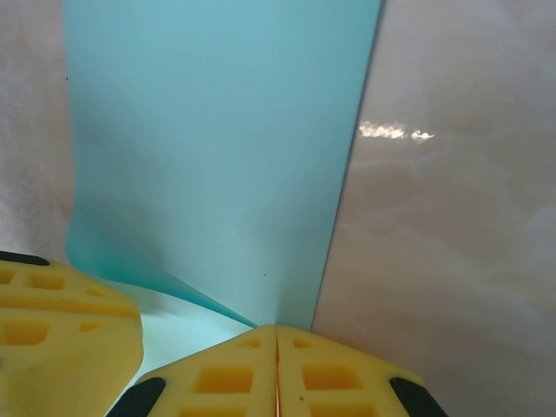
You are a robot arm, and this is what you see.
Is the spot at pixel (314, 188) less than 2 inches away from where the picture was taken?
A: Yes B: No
B: No
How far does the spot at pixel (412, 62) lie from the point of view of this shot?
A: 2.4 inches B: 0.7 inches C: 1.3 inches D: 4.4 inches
A: 2.4 inches
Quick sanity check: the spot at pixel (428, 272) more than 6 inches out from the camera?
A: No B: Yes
A: No
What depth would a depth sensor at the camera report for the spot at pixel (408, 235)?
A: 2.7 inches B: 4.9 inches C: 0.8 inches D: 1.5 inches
A: 2.7 inches
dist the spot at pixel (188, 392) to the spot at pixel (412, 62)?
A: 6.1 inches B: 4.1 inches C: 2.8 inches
C: 2.8 inches
